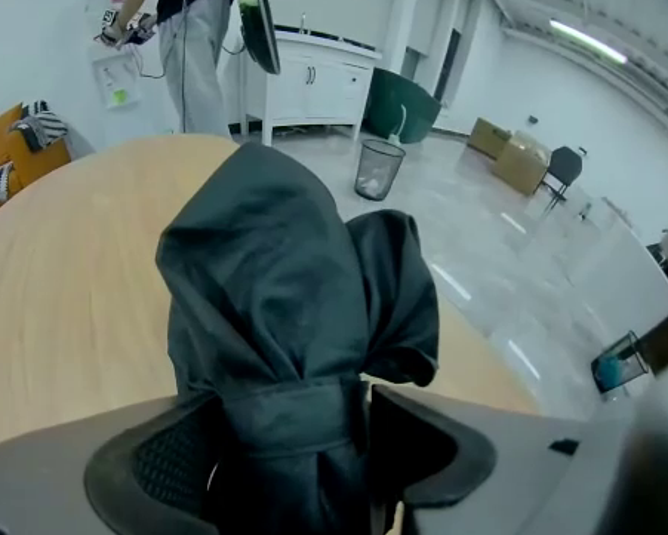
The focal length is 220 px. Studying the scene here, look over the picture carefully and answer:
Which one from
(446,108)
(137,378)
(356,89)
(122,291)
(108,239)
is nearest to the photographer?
(137,378)

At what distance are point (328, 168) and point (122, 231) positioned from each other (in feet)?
4.31

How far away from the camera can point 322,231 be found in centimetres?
10.5

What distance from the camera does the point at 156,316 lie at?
0.10m

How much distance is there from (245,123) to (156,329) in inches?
76.06

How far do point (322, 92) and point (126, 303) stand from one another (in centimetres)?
180.4

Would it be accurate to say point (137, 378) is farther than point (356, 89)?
No

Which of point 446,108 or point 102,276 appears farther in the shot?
point 446,108

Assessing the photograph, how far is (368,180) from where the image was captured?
1.09 meters

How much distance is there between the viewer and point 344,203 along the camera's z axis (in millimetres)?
1055

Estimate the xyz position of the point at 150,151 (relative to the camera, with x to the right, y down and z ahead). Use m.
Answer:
(-0.280, -0.192, 0.262)

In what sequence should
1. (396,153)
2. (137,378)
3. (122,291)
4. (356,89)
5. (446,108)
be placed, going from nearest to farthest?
(137,378), (122,291), (396,153), (356,89), (446,108)

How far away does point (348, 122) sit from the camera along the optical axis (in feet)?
5.60

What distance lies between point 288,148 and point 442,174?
1229 millimetres

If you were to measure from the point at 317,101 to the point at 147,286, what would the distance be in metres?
1.77

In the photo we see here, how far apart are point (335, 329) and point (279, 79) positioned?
162.0cm

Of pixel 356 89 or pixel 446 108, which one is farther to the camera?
pixel 446 108

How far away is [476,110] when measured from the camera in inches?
143.36

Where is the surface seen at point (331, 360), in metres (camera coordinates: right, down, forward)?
(-0.001, 0.040, 0.092)

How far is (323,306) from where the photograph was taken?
0.10m

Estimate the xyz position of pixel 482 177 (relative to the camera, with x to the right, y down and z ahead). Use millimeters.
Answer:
(1533, -933, 2079)

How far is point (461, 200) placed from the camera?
1441 millimetres

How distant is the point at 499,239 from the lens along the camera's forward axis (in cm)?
121.6
